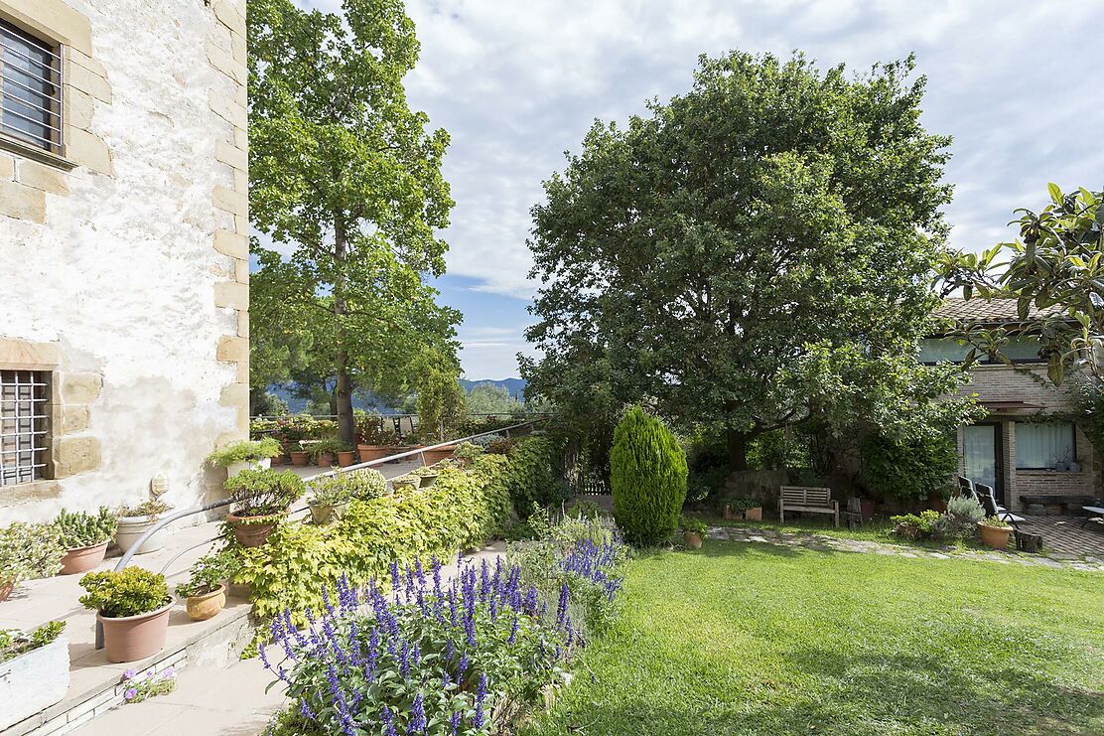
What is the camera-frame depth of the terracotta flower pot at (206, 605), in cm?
415.6
